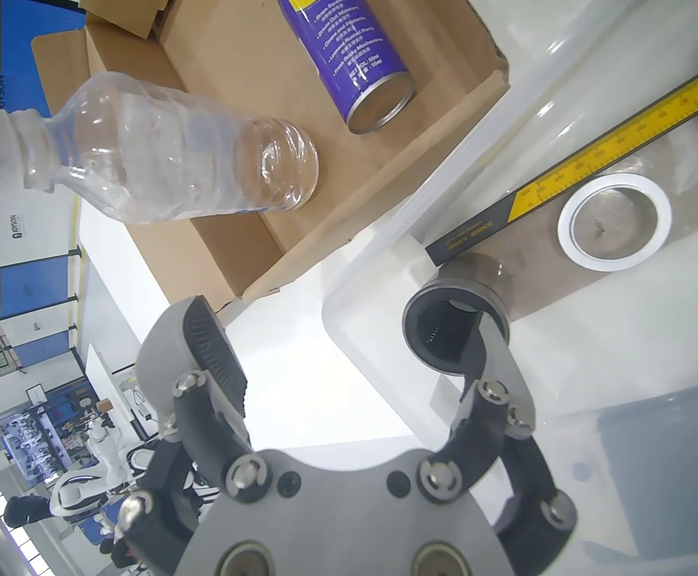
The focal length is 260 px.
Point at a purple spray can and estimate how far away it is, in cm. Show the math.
Pixel: (354, 60)
Edges: (317, 70), (384, 32)
Size in the image = √((384 − 317)² + (70 − 32)²) = 77 px
Actual size ≈ 4.1 cm
Depth = focal length × actual size ÷ size in the image = 260 × 4.1 ÷ 77 = 13.8 cm
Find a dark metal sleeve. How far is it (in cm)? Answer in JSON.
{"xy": [464, 273], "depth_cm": 13.5}
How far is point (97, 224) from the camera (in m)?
0.485
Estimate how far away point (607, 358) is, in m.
0.154
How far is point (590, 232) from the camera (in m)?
0.138
